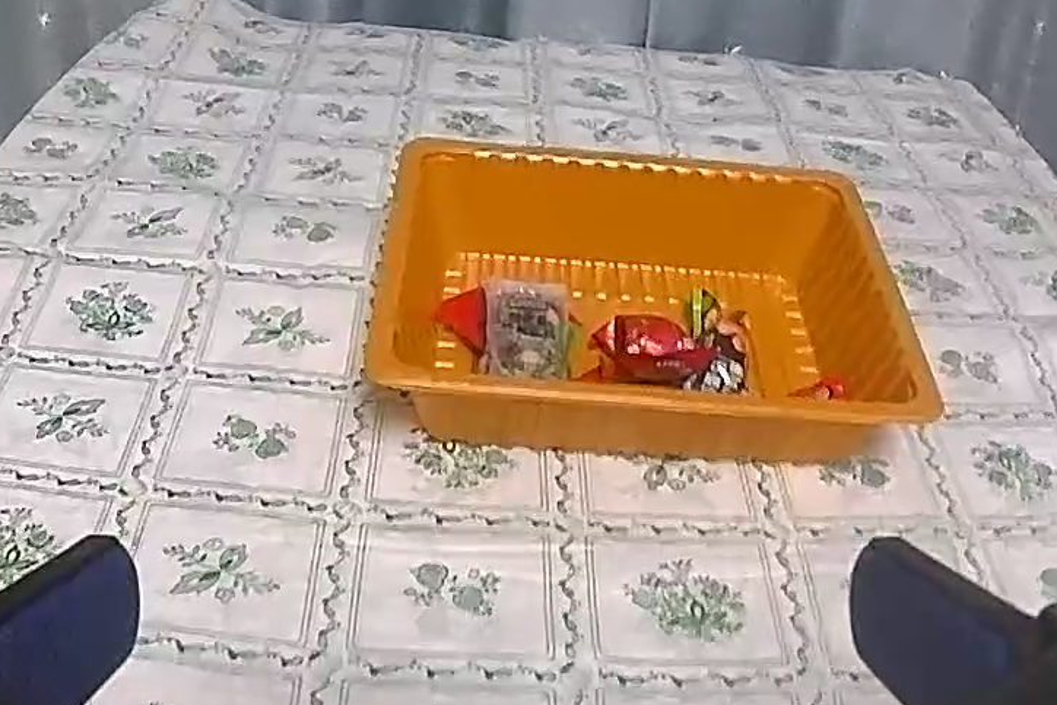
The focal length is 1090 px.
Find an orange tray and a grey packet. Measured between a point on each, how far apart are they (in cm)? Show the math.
Orange tray: pixel (610, 190), depth ≈ 64.5 cm
Grey packet: pixel (524, 327), depth ≈ 55.0 cm
Offset in the image plane ≈ 9.4 cm
Depth offset = 64.5 − 55.0 = 9.5 cm
Total distance = √(offset in the image plane² + depth offset²) = √(9.4² + 9.5²) = 13.4 cm
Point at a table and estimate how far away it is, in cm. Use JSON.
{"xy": [231, 569], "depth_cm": 45.4}
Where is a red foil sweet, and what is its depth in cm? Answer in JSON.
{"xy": [650, 348], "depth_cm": 54.9}
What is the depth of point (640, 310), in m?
0.63
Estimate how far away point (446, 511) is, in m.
0.50
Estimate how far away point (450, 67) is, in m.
0.90
